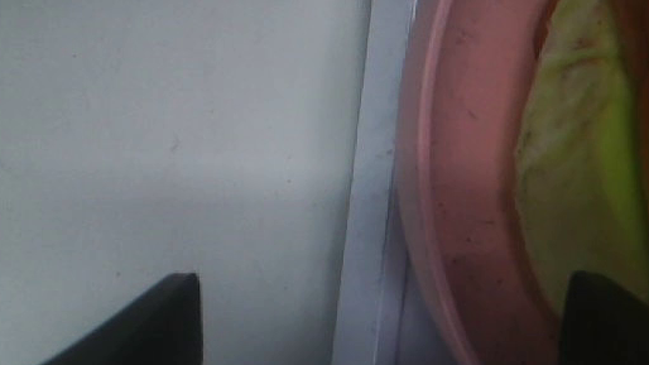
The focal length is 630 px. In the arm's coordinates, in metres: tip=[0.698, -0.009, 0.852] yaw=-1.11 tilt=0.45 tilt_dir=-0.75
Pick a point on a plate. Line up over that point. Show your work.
Plate: at (467, 129)
Where the gripper would land: (252, 187)
Offset right in the image ≈ 0.043 m
Offset up in the image ≈ 0.028 m
Image right, in the arm's axes = (cos(yaw), sin(yaw)) = (cos(-1.11), sin(-1.11)) = (0.445, -0.896)
Image up, in the arm's axes = (-sin(yaw), cos(yaw)) = (0.896, 0.445)
Move = offset right * image right + offset up * image up = 0.043 * (0.445, -0.896) + 0.028 * (0.896, 0.445) = (0.044, -0.026) m
Goal = tip + move = (0.698, -0.009) + (0.044, -0.026) = (0.742, -0.035) m
Length of the move = sqrt(0.044^2 + (-0.026)^2) = 0.051 m
Lined up to begin with (within 0.02 m)? 0.051 >= 0.02, so no
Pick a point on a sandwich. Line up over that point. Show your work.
Sandwich: at (638, 129)
Where the gripper would land: (252, 187)
Offset right in the image ≈ 0.088 m
Offset up in the image ≈ 0.028 m
Image right, in the arm's axes = (cos(yaw), sin(yaw)) = (cos(-1.11), sin(-1.11)) = (0.445, -0.896)
Image up, in the arm's axes = (-sin(yaw), cos(yaw)) = (0.896, 0.445)
Move = offset right * image right + offset up * image up = 0.088 * (0.445, -0.896) + 0.028 * (0.896, 0.445) = (0.064, -0.066) m
Goal = tip + move = (0.698, -0.009) + (0.064, -0.066) = (0.762, -0.075) m
Length of the move = sqrt(0.064^2 + (-0.066)^2) = 0.092 m
Lined up to begin with (within 0.02 m)? 0.092 >= 0.02, so no
